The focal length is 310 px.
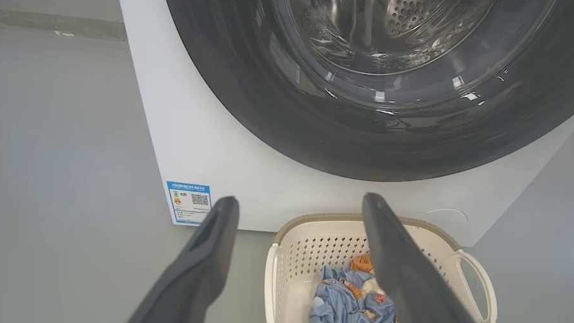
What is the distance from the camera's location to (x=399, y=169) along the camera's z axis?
1.357 ft

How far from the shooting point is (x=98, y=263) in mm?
555

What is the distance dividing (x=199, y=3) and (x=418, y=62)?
10.69 inches

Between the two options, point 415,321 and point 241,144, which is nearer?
point 415,321

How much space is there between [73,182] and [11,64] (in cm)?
55.7

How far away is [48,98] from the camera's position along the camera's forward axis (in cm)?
84.7

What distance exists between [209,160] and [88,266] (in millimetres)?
288

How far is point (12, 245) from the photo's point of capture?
566 millimetres

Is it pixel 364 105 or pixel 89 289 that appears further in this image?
pixel 89 289

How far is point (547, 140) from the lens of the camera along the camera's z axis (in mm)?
419

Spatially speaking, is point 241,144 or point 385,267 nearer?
point 385,267

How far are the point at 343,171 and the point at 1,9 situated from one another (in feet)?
3.952

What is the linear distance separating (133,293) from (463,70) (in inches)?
22.94

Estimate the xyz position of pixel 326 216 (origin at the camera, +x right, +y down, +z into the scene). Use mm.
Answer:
(62, 85, 494)

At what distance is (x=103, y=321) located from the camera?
1.612 feet

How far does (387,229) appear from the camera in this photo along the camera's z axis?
8.9 cm

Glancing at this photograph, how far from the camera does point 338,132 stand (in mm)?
391

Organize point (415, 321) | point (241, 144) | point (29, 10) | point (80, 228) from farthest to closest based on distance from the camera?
point (29, 10) > point (80, 228) > point (241, 144) > point (415, 321)

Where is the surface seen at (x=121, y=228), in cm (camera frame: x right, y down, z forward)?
(-30.2, 12.3, 60.6)

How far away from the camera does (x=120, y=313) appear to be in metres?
0.500

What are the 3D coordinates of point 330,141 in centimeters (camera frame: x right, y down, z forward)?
(5.5, -2.6, 39.7)

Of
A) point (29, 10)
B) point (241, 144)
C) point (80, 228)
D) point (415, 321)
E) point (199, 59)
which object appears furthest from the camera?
point (29, 10)

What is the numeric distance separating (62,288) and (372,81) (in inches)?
22.34
